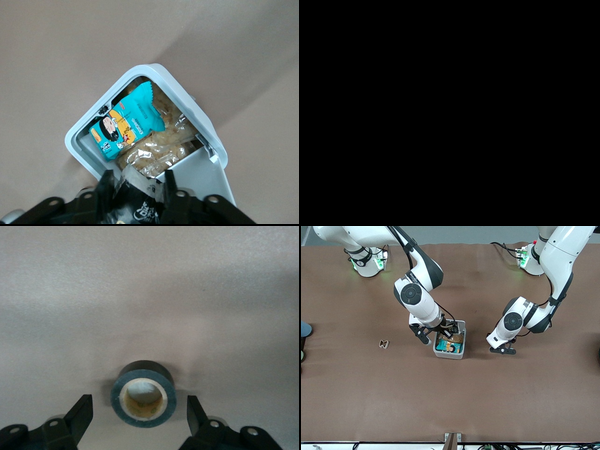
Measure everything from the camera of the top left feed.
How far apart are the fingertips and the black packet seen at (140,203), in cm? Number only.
3.7

